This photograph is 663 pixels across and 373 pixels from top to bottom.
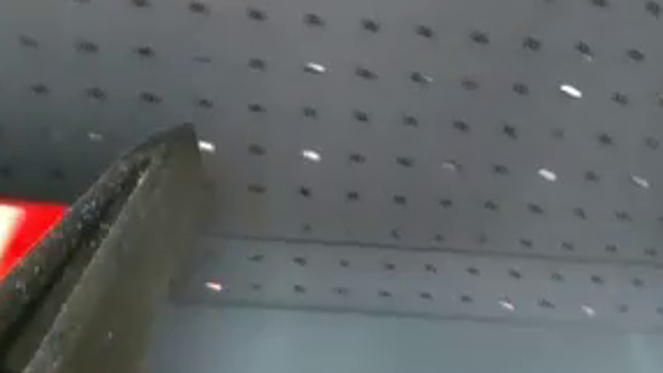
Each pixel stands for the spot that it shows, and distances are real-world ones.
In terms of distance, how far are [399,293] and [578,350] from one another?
0.116 m

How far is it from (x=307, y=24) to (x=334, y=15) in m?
0.013

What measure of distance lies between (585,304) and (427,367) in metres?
0.104

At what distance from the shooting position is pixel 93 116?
15.13 inches

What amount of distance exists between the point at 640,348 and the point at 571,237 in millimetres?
98

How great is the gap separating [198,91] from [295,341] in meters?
0.160

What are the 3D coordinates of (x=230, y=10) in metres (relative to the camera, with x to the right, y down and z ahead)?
(-0.043, -0.077, 0.341)

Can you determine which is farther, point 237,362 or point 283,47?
point 237,362

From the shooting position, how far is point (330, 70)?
35.6cm

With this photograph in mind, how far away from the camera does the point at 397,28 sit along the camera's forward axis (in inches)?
13.36

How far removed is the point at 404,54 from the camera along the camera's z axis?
1.139ft

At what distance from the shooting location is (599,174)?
15.13 inches

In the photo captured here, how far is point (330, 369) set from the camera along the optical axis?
1.416ft

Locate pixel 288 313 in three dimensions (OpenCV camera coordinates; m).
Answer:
(-0.024, 0.077, 0.461)

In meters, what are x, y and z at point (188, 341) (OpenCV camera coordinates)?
(-0.079, 0.088, 0.442)

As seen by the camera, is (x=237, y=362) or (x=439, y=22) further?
(x=237, y=362)

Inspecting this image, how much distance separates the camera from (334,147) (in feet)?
1.265

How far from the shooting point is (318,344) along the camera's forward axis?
0.444 meters

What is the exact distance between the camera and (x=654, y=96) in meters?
0.351

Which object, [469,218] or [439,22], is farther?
[469,218]

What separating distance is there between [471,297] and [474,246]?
4.2 cm
